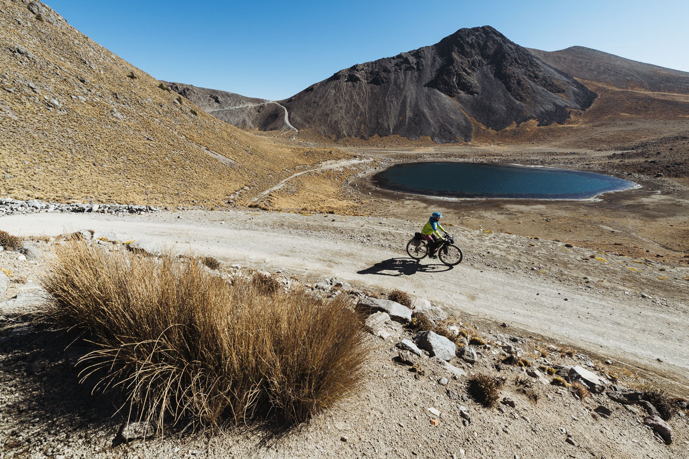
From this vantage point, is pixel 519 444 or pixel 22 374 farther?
pixel 519 444

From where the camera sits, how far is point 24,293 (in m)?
4.84

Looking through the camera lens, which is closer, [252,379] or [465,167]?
[252,379]

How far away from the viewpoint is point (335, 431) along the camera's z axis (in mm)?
3379

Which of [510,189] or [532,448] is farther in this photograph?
[510,189]

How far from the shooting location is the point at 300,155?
59.4 meters

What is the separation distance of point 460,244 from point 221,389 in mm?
15272

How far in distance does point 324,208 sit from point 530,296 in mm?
24551

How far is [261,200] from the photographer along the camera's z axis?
31328mm

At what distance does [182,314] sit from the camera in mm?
3408

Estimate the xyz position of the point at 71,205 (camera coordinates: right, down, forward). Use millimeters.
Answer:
(-16889, -1453, 16609)

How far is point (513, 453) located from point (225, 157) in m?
43.3

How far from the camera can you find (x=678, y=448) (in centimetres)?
461

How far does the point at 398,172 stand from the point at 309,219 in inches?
1953

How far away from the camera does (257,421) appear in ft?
10.7

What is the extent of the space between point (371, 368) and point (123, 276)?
4.14m

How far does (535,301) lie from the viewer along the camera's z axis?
10.3m

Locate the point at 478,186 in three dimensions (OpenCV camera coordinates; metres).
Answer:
(25.08, -8.03, 50.34)

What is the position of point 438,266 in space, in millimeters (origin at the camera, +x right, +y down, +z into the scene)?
(4524, 1796, 12930)

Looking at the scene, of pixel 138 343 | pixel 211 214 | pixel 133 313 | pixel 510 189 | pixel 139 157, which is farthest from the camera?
pixel 510 189

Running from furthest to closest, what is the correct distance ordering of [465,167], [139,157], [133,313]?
[465,167]
[139,157]
[133,313]

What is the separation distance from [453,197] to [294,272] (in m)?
37.9

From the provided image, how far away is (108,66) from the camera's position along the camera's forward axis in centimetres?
3706
